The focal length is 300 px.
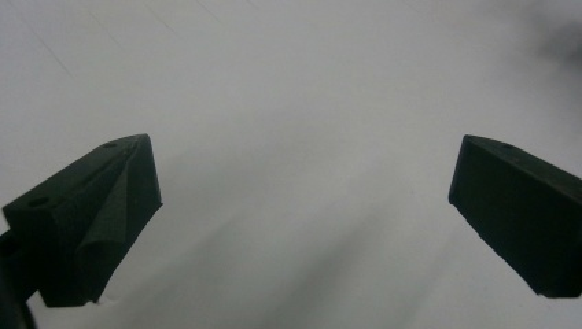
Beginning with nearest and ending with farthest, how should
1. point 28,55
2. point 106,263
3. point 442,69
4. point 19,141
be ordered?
point 106,263
point 19,141
point 28,55
point 442,69

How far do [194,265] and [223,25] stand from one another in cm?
14.9

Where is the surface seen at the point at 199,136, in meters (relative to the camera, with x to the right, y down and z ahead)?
(-0.044, -0.014, 0.142)

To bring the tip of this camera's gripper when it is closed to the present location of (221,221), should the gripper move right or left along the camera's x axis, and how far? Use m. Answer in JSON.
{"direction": "left", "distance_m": 0.033}

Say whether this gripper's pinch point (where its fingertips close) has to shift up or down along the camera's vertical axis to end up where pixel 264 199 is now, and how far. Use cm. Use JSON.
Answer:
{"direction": "down", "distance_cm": 2.0}

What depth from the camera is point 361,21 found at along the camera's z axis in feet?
0.736

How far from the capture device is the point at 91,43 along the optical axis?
159 mm

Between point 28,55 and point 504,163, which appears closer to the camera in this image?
point 504,163

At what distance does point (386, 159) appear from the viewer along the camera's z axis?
6.19 inches

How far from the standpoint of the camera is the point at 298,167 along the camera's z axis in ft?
0.472

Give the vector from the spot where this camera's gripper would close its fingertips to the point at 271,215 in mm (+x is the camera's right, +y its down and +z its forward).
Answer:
(-13, 27, 20)

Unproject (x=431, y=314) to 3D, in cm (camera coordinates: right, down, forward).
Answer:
(5.7, 6.1, 11.9)

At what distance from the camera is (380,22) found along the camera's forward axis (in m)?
0.229

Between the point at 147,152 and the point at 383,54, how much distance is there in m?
0.179

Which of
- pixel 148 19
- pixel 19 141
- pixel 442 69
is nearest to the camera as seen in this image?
pixel 19 141

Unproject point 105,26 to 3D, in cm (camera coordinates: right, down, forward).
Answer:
(-10.6, -7.9, 16.8)

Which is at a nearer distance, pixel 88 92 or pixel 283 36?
pixel 88 92

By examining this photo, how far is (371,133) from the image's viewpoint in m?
0.165

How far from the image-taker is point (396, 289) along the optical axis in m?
0.122

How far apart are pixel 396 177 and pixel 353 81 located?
0.069m

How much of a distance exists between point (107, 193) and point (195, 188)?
0.204 feet

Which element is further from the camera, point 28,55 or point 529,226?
point 28,55

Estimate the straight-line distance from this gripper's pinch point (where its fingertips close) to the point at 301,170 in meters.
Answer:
0.036

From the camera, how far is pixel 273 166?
14.1cm

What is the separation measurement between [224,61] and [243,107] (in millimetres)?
37

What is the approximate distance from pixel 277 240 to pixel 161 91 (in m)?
0.096

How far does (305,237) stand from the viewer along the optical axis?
0.126 m
